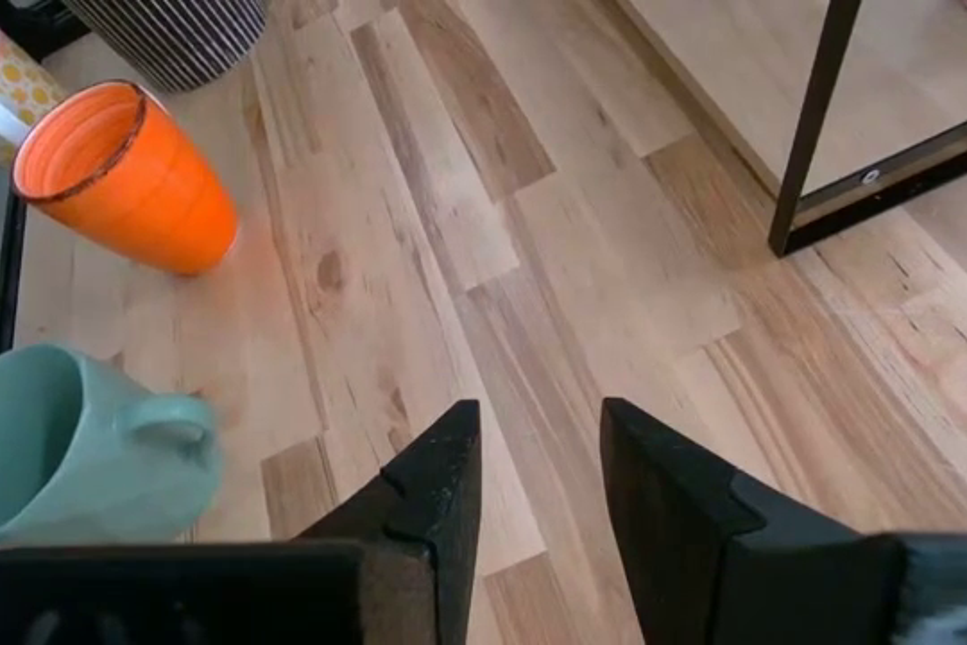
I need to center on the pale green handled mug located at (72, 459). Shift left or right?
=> left
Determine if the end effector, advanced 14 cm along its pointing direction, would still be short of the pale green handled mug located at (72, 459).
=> no
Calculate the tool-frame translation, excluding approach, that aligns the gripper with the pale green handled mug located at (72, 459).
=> 18.0 cm to the left, 7.7 cm down
